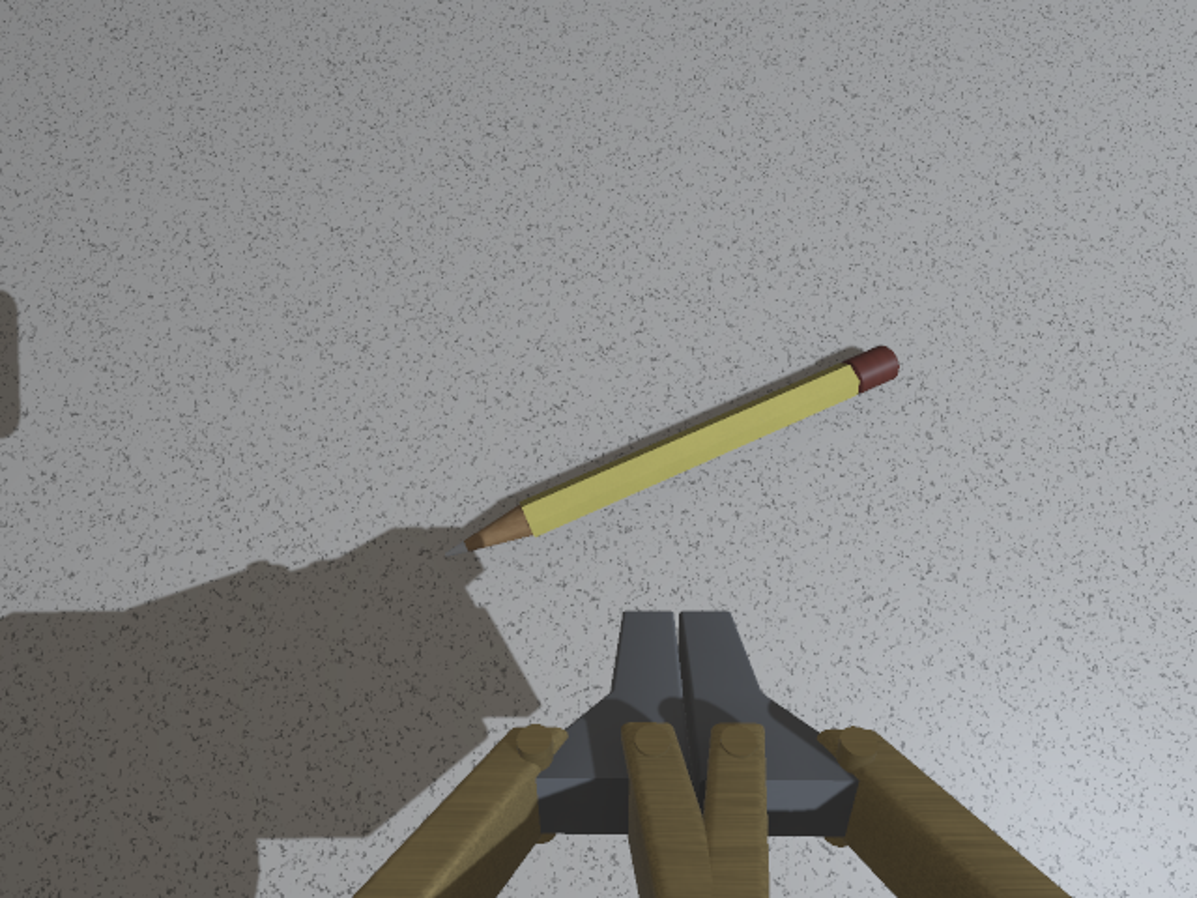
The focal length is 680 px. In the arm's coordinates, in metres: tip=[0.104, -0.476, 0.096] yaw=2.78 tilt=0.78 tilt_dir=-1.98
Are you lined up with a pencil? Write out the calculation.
Pencil: at (687, 449)
Where the gripper would land if lowered straight down: (643, 639)
Offset right in the image ≈ 0.013 m
Offset up in the image ≈ 0.049 m
Image right, in the arm's axes = (cos(yaw), sin(yaw)) = (cos(2.78), sin(2.78)) = (-0.935, 0.354)
Image up, in the arm's axes = (-sin(yaw), cos(yaw)) = (-0.354, -0.935)
Move = offset right × image right + offset up × image up = 0.013 × (-0.935, 0.354) + 0.049 × (-0.354, -0.935) = (-0.030, -0.041) m
New position = tip + move = (0.104, -0.476) + (-0.030, -0.041) = (0.074, -0.517) m
Length of the move = √((-0.030)² + (-0.041)²) = 0.051 m
Lined up (within 0.02 m)? 0.051 ≥ 0.02, so no
